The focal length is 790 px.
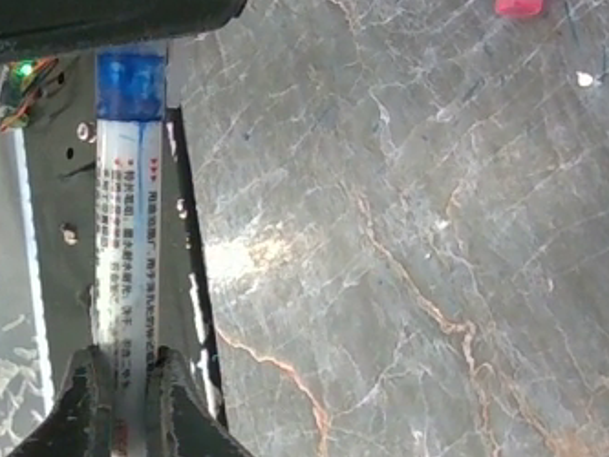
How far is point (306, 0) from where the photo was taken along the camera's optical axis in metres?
0.31

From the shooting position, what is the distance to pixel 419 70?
277 mm

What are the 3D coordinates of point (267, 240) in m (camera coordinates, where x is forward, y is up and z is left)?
(0.314, -0.005, 0.015)

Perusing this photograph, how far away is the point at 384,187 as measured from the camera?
0.926ft

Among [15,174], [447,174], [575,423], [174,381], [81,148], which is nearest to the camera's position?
[174,381]

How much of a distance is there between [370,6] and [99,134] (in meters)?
0.18

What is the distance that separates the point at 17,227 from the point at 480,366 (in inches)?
10.85

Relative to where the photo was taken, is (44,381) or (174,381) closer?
(174,381)

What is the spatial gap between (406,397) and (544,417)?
0.04 metres

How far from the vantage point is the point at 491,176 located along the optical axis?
0.851 feet

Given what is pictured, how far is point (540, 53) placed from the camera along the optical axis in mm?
252

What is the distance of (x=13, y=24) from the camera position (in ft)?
0.36

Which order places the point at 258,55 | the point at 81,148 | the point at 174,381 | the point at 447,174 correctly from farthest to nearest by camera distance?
the point at 81,148
the point at 258,55
the point at 447,174
the point at 174,381

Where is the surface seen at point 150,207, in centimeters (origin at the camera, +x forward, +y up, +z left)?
(13.4, 0.4, 2.6)

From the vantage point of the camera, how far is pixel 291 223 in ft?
1.01

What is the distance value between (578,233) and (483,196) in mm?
31

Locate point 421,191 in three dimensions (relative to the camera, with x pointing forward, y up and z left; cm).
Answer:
(27.4, 1.2, -3.7)

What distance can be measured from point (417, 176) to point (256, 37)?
0.09 metres

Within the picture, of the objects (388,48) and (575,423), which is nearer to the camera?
(575,423)

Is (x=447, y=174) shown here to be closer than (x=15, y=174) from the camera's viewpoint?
Yes

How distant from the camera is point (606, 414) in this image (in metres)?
0.23

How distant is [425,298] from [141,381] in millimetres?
161

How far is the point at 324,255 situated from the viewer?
297 mm
